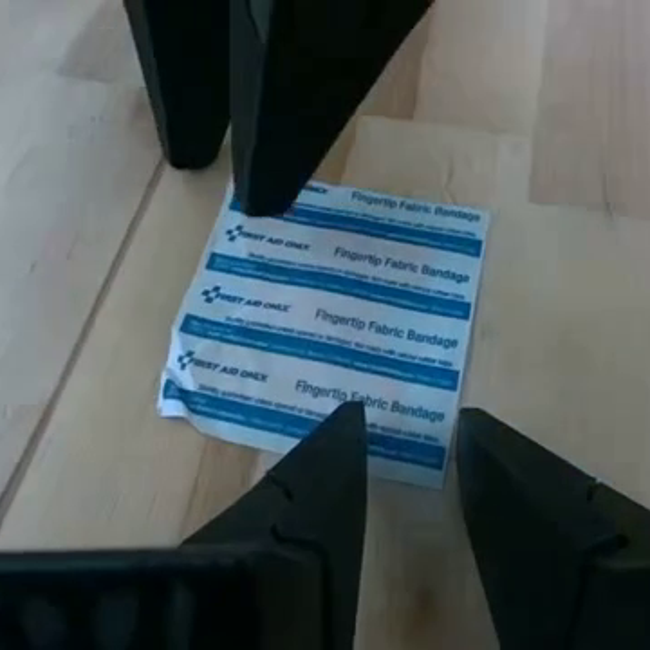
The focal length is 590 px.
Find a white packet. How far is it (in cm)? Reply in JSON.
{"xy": [327, 334], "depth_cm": 12.3}
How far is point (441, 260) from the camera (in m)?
0.129
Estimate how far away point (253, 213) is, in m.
0.122
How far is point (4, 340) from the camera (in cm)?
12.5
